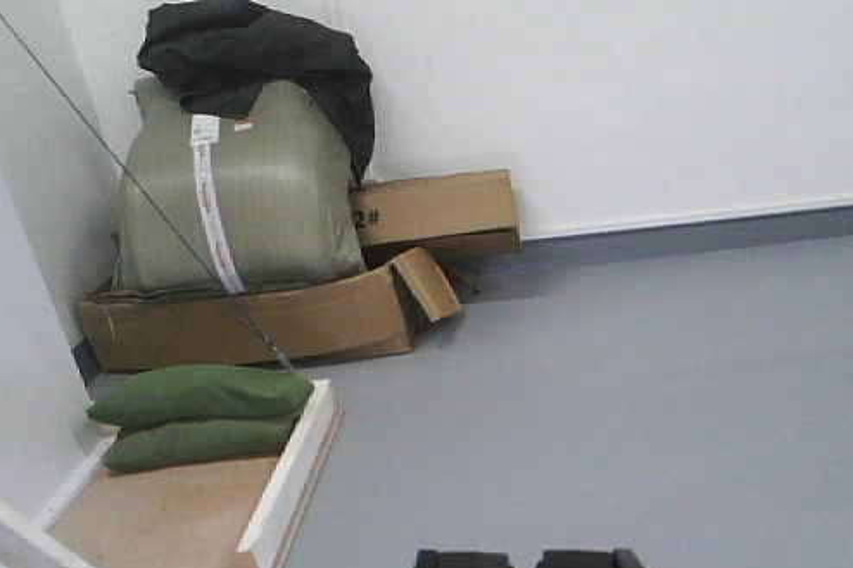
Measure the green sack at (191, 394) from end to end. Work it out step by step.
True size ≈ 46.2 cm
Opposite edges: (98, 401), (311, 386)
Size in pixels = √((311 - 98)² + (401 - 386)²) = 214 px
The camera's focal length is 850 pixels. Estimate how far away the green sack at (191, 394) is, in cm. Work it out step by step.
Depth = focal length · true size / size in pixels = 850 · 46.2 / 214 = 183.5 cm
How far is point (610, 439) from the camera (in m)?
1.867
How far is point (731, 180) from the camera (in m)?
2.707
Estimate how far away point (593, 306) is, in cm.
252.1
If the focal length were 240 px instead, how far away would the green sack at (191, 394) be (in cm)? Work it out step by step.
Depth = focal length · true size / size in pixels = 240 · 46.2 / 214 = 51.8 cm
